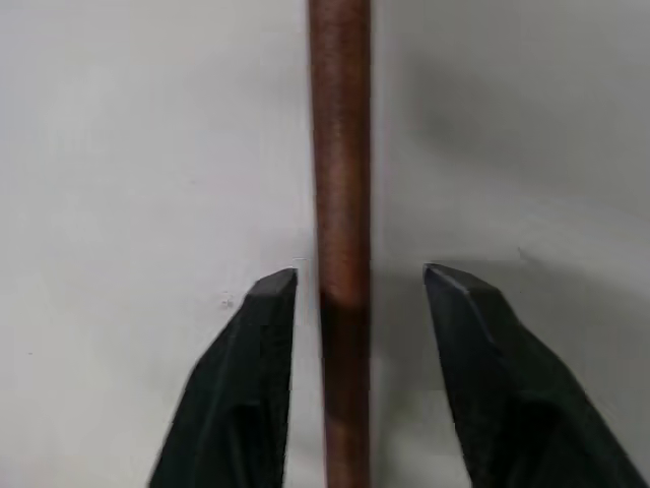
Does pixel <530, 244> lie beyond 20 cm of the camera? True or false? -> false
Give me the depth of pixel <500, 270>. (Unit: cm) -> Roughly 9.8 cm.
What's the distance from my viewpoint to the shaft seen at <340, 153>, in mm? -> Looks like 85 mm.
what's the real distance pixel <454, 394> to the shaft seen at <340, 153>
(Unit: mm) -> Just about 56 mm.
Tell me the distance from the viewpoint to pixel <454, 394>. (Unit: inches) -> Pixel <454, 394> sits about 3.2 in away.
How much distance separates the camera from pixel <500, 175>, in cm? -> Maybe 9.4 cm.
